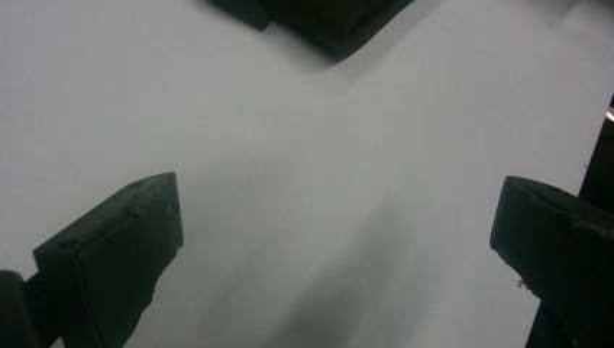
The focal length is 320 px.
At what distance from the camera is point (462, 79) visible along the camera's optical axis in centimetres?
22.1

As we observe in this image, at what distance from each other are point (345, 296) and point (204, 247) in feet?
0.202

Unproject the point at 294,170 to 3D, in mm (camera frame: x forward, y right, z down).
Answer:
(156, -6, -2)

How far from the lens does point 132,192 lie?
7.4 cm

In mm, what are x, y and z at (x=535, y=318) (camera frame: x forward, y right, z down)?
(145, 106, 67)

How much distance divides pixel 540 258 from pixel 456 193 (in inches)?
4.05

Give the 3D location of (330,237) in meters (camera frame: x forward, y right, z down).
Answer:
(0.143, 0.011, 0.028)

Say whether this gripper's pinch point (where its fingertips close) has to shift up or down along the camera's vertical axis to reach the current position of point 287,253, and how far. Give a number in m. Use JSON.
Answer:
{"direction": "down", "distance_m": 0.026}

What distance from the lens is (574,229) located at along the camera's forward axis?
2.54 inches

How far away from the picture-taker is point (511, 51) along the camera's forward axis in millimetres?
253

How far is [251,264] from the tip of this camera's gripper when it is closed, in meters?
0.047

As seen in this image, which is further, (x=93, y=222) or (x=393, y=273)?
(x=393, y=273)

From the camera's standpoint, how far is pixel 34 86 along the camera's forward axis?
0.149 meters

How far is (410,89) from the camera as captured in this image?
0.671 ft

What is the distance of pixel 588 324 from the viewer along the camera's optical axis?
62mm

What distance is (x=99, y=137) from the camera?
5.63 inches

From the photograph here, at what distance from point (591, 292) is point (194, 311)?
0.116 metres

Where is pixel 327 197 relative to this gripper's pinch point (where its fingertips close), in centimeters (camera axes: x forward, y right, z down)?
(3.9, 0.1, 0.4)

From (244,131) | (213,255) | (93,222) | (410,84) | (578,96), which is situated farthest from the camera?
(578,96)

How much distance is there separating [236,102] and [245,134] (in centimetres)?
2.1

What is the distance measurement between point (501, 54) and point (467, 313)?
0.209 meters

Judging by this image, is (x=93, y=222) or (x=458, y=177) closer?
(x=93, y=222)

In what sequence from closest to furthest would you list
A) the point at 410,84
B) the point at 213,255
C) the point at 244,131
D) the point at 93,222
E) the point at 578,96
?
the point at 93,222, the point at 213,255, the point at 244,131, the point at 410,84, the point at 578,96

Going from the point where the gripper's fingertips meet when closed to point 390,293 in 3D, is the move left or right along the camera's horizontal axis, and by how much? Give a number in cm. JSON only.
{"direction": "right", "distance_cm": 2.6}

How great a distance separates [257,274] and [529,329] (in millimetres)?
125

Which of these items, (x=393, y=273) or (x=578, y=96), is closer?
(x=393, y=273)

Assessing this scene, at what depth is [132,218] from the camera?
0.067 metres
